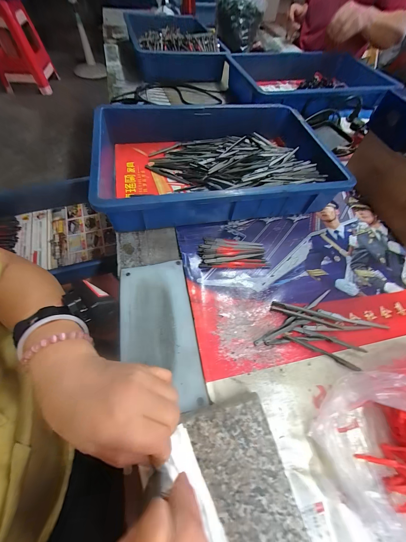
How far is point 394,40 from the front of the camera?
28.80 inches

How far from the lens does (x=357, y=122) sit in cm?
54.7

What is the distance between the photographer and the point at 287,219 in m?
0.422

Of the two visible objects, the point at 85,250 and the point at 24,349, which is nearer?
the point at 24,349

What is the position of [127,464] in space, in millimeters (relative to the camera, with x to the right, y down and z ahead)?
(-65, 165, 185)

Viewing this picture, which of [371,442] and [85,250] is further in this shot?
[85,250]

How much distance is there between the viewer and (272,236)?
0.394 m

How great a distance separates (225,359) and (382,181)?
463mm

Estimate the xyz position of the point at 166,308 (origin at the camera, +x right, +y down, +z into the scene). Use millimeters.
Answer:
(-51, 51, 297)

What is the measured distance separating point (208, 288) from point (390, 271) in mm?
316

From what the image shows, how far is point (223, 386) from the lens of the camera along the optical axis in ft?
0.854

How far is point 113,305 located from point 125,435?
14.4 cm

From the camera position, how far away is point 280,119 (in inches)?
20.37

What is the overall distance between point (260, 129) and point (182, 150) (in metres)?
0.210

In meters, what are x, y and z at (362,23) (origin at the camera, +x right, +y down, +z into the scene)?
(0.462, -0.718, 0.628)

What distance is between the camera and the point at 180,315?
0.969 ft

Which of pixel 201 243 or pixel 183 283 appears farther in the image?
pixel 201 243

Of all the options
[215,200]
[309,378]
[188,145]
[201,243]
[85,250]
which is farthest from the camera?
[85,250]

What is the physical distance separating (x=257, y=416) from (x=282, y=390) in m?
0.053

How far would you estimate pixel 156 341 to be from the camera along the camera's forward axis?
0.906 feet

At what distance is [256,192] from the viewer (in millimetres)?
339

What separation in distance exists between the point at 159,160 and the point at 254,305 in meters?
0.374

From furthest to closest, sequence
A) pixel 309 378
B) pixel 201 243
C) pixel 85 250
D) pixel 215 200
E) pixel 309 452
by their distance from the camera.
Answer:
1. pixel 85 250
2. pixel 201 243
3. pixel 215 200
4. pixel 309 378
5. pixel 309 452
